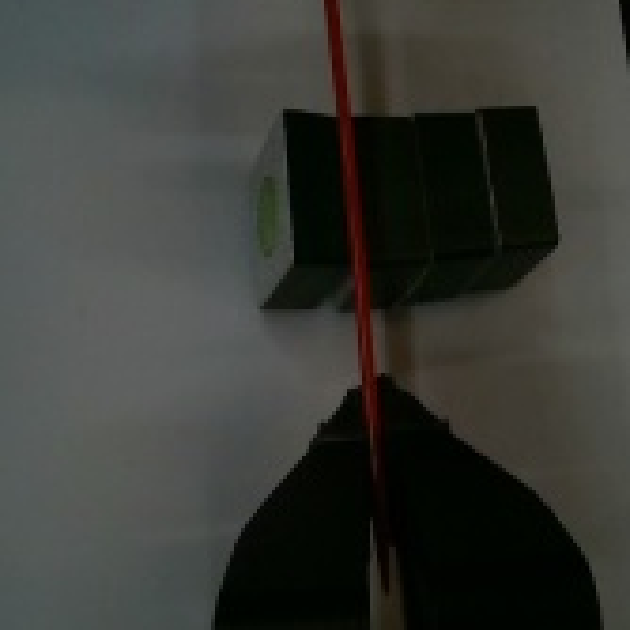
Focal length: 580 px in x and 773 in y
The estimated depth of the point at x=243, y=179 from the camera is 0.19 meters.
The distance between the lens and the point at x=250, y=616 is 0.07 meters.
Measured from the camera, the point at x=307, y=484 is 0.10 meters away.
